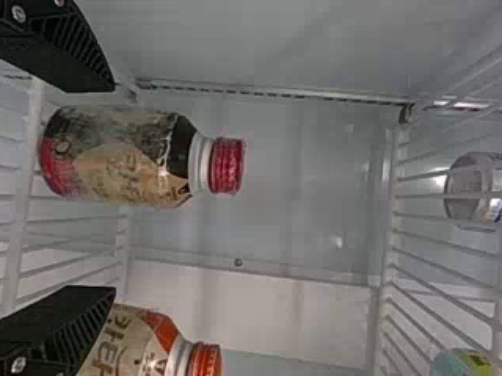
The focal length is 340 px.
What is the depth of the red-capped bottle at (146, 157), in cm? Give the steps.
Physical size ≈ 13.0 cm
Opposite edges: (40, 146), (242, 168)
Size in the image = √((242 - 40)² + (168 - 146)²) = 203 px
Distance from the camera = focal length · physical size / size in the image = 340 · 13.0 / 203 = 21.8 cm
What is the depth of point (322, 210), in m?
0.37
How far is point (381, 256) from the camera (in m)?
0.34
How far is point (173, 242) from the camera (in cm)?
38.7
